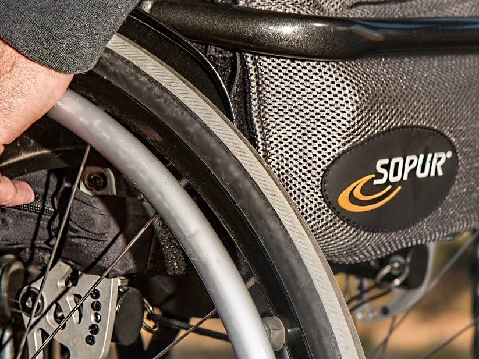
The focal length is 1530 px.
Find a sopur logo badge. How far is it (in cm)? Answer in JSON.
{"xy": [391, 178], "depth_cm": 81.5}
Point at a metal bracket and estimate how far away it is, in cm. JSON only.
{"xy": [67, 326], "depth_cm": 84.5}
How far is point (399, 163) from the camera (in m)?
0.813
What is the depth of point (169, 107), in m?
0.756
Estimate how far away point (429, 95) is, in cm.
82.0
